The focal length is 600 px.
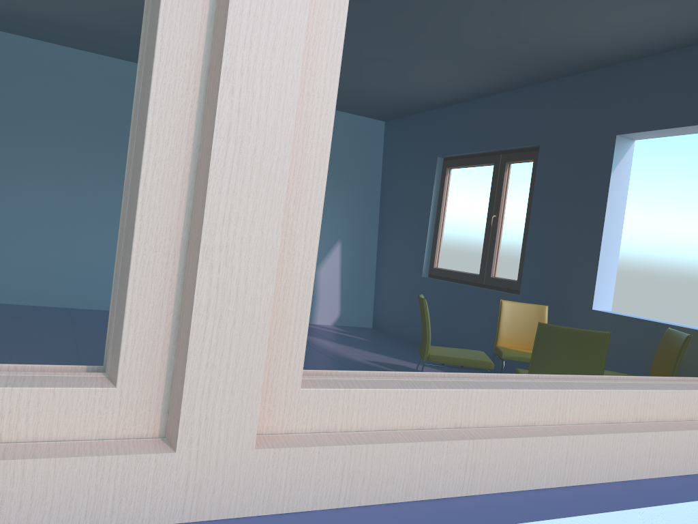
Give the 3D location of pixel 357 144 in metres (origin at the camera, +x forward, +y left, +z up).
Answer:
(7.23, -0.10, 1.41)

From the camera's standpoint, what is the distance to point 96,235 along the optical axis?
19.4 ft

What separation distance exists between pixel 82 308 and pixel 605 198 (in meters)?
4.82

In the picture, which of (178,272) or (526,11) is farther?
(526,11)

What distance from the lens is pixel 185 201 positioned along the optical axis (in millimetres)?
523

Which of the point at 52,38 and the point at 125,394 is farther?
the point at 52,38

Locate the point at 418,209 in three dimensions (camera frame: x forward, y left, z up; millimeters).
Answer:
(6565, -751, 574)

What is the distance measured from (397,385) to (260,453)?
0.55 feet

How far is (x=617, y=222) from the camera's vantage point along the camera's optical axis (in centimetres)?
442

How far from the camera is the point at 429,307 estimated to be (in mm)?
6202

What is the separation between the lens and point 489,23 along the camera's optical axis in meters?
3.94

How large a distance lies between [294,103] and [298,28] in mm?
64

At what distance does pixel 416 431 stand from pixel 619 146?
14.1 ft

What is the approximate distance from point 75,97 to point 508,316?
178 inches

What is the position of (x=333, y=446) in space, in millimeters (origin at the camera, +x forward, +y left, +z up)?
(579, 15, -177)

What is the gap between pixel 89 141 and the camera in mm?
5876

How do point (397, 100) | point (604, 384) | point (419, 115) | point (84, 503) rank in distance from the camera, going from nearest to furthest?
point (84, 503) → point (604, 384) → point (397, 100) → point (419, 115)

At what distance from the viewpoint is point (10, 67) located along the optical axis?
18.4 feet

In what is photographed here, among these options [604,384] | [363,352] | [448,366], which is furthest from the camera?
[363,352]

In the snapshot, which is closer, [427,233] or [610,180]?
[610,180]

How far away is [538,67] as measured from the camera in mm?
4674

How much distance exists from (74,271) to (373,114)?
369 centimetres

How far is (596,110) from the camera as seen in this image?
4521 millimetres
